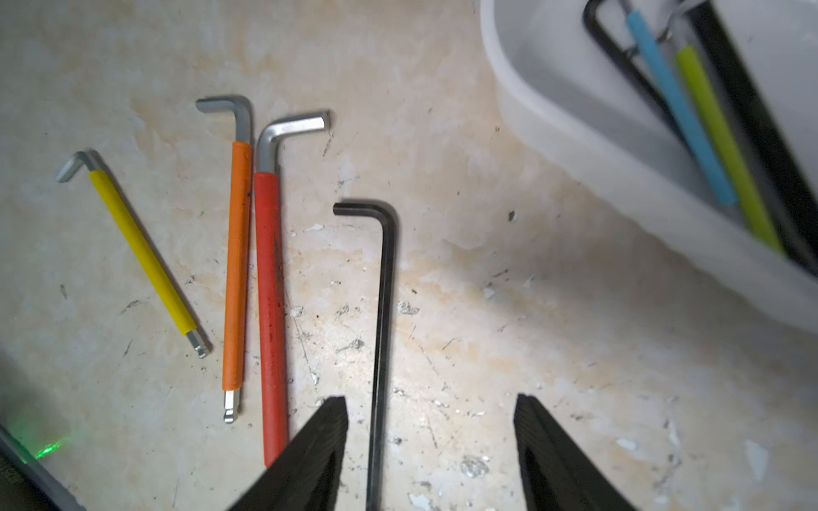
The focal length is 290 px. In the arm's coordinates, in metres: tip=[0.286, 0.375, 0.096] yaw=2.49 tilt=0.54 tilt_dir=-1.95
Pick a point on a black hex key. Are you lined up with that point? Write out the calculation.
Black hex key: pixel (383, 309)
Going straight down, the gripper lands at: (438, 346)
Offset right in the picture ≈ -0.034 m
Offset up in the picture ≈ 0.021 m
Picture right, in the arm's axes = (cos(yaw), sin(yaw)) = (cos(2.49), sin(2.49)) = (-0.795, 0.606)
Picture up, in the arm's axes = (-sin(yaw), cos(yaw)) = (-0.606, -0.795)
Move = offset right × picture right + offset up × picture up = -0.034 × (-0.795, 0.606) + 0.021 × (-0.606, -0.795) = (0.014, -0.037) m
Target = tip + move = (0.286, 0.375) + (0.014, -0.037) = (0.300, 0.338) m
Length of the move = √(0.014² + (-0.037)²) = 0.040 m
Lined up (within 0.02 m)? 0.040 ≥ 0.02, so no
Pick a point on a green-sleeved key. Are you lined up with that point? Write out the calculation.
Green-sleeved key: pixel (727, 146)
Going straight down, the gripper lands at: (438, 346)
Offset right in the picture ≈ 0.150 m
Offset up in the picture ≈ 0.105 m
Picture right, in the arm's axes = (cos(yaw), sin(yaw)) = (cos(2.49), sin(2.49)) = (-0.795, 0.606)
Picture up, in the arm's axes = (-sin(yaw), cos(yaw)) = (-0.606, -0.795)
Move = offset right × picture right + offset up × picture up = 0.150 × (-0.795, 0.606) + 0.105 × (-0.606, -0.795) = (-0.183, 0.007) m
Target = tip + move = (0.286, 0.375) + (-0.183, 0.007) = (0.103, 0.382) m
Length of the move = √((-0.183)² + 0.007²) = 0.183 m
Lined up (within 0.02 m)? 0.183 ≥ 0.02, so no
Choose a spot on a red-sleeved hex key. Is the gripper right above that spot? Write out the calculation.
Red-sleeved hex key: pixel (270, 309)
Going straight down, the gripper lands at: (438, 346)
Offset right in the picture ≈ -0.108 m
Offset up in the picture ≈ 0.020 m
Picture right, in the arm's axes = (cos(yaw), sin(yaw)) = (cos(2.49), sin(2.49)) = (-0.795, 0.606)
Picture up, in the arm's axes = (-sin(yaw), cos(yaw)) = (-0.606, -0.795)
Move = offset right × picture right + offset up × picture up = -0.108 × (-0.795, 0.606) + 0.020 × (-0.606, -0.795) = (0.074, -0.081) m
Target = tip + move = (0.286, 0.375) + (0.074, -0.081) = (0.360, 0.294) m
Length of the move = √(0.074² + (-0.081)²) = 0.110 m
Lined up (within 0.02 m)? 0.110 ≥ 0.02, so no
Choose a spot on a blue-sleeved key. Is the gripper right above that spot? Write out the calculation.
Blue-sleeved key: pixel (677, 101)
Going straight down, the gripper lands at: (438, 346)
Offset right in the picture ≈ 0.127 m
Offset up in the picture ≈ 0.128 m
Picture right, in the arm's axes = (cos(yaw), sin(yaw)) = (cos(2.49), sin(2.49)) = (-0.795, 0.606)
Picture up, in the arm's axes = (-sin(yaw), cos(yaw)) = (-0.606, -0.795)
Move = offset right × picture right + offset up × picture up = 0.127 × (-0.795, 0.606) + 0.128 × (-0.606, -0.795) = (-0.179, -0.025) m
Target = tip + move = (0.286, 0.375) + (-0.179, -0.025) = (0.107, 0.350) m
Length of the move = √((-0.179)² + (-0.025)²) = 0.181 m
Lined up (within 0.02 m)? 0.181 ≥ 0.02, so no
